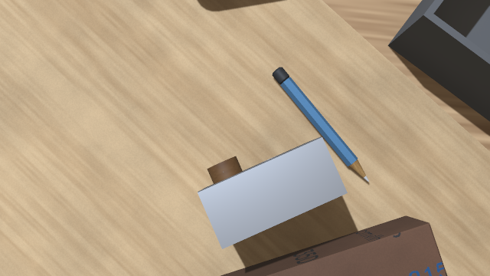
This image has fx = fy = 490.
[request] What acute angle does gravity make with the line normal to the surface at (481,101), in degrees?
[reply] 90
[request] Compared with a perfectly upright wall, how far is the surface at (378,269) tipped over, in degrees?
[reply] 90
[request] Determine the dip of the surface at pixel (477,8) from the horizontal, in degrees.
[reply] 0
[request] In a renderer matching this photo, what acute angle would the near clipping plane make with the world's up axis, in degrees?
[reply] 87
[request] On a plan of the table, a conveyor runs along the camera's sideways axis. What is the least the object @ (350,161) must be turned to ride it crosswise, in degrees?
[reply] 36
